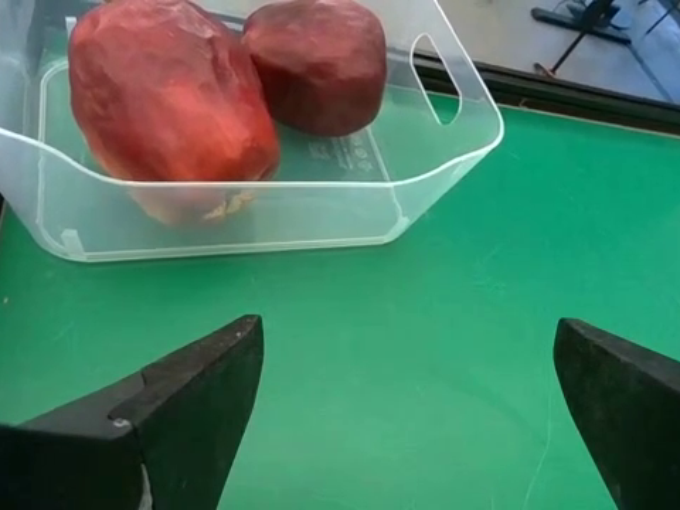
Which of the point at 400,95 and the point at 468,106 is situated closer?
the point at 468,106

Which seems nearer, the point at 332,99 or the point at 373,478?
the point at 373,478

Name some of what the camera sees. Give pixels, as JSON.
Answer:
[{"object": "clear basket", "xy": [441, 169]}]

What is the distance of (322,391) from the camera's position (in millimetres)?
196

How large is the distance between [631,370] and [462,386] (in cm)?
15.2

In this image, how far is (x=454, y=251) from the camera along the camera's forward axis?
0.862ft

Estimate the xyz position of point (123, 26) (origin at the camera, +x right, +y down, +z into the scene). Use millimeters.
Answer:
(-76, -81, 164)

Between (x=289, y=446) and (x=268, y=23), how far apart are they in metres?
0.195

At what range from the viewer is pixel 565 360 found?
96mm

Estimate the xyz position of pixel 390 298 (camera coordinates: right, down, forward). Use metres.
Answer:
(0.026, 0.022, 0.232)

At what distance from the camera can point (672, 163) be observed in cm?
40.6

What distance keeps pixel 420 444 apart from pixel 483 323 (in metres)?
0.077

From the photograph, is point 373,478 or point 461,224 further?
point 461,224

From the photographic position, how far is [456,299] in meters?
0.246

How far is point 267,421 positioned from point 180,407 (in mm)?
117

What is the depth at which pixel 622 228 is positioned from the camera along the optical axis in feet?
1.080

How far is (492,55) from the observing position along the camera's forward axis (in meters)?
2.441

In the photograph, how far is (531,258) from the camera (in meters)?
0.281
